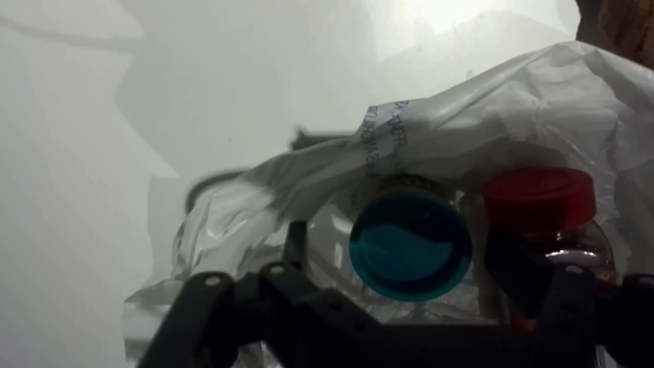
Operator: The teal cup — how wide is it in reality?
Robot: Around 5.1 cm across.
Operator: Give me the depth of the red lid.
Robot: It's roughly 15.2 cm from the lens.
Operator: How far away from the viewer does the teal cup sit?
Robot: Roughly 16.0 cm.
